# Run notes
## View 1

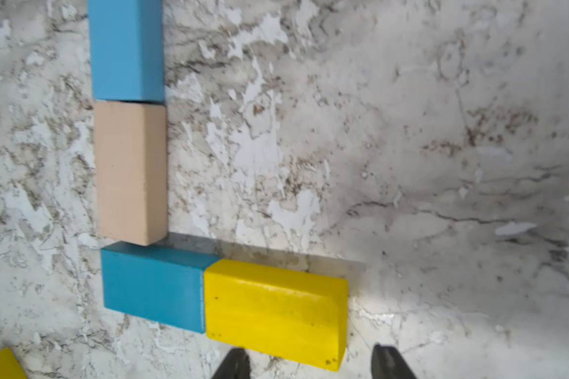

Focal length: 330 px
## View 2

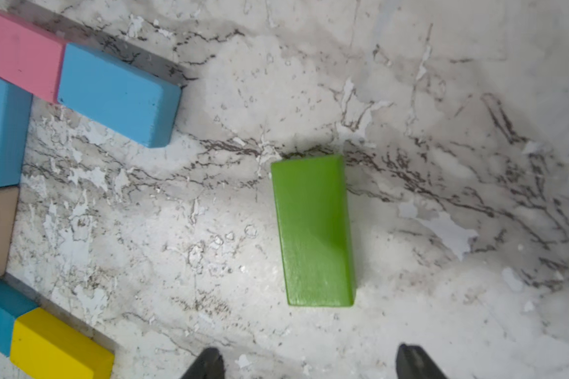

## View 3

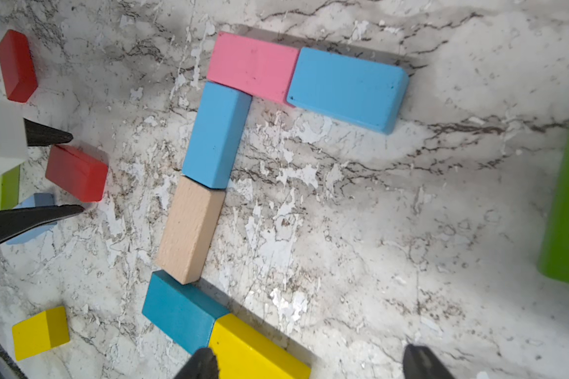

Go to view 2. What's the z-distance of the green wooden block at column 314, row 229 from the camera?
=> approximately 138 mm
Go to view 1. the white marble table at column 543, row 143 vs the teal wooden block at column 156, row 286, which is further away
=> the teal wooden block
